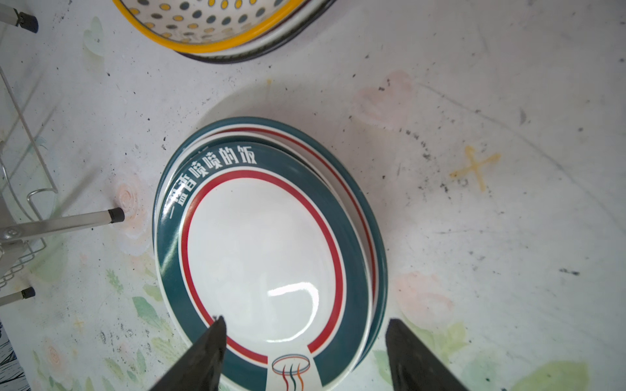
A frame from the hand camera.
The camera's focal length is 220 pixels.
Q1. is the gripper right of the teal-and-red banded plate at [259, 250]
A1. yep

Q2. how far ahead along the gripper direction is the teal-and-red banded plate at [259, 250]
Answer in centimetres. A rough figure will do. Just the number.
A2. 8

